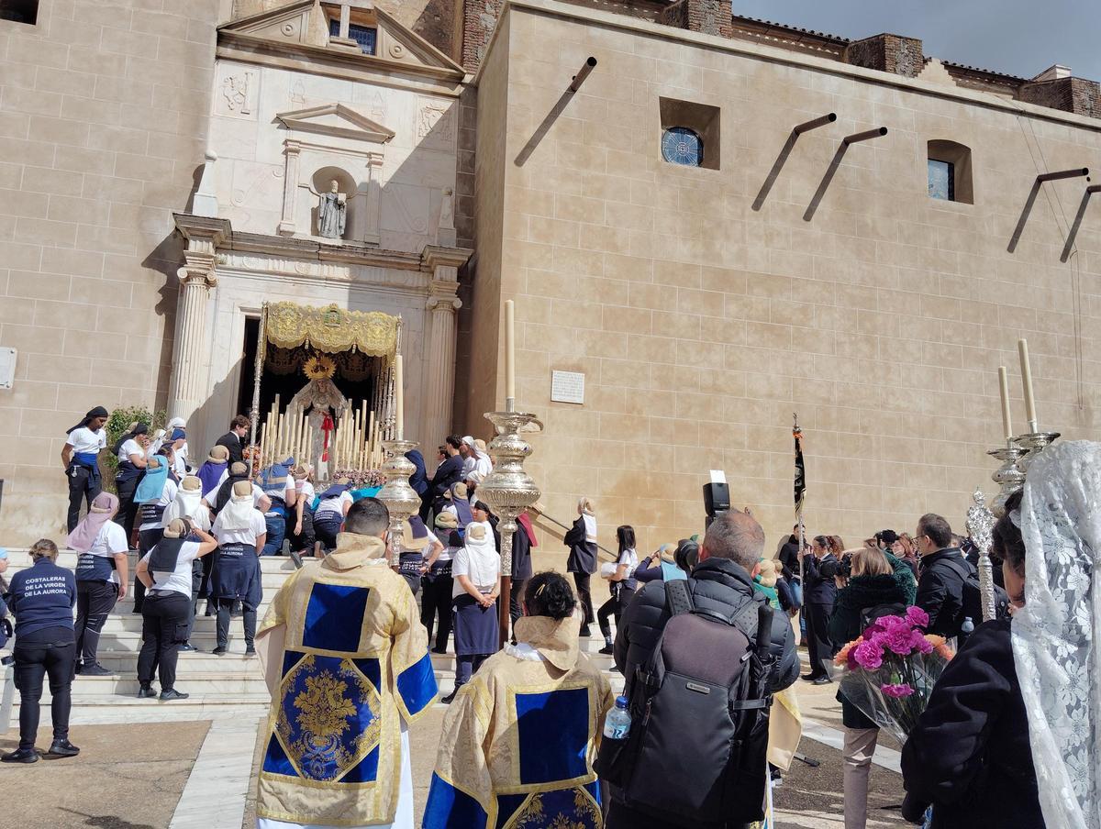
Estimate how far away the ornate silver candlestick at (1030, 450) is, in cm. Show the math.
Opposite edges: (1058, 432), (1020, 471)
Real size ≈ 32.7 cm
Size in pixels = √((1058 - 1020)² + (471 - 432)²) = 54 px
Focal length ≈ 890 px
Depth = focal length × real size / size in pixels = 890 × 32.7 / 54 = 538.9 cm
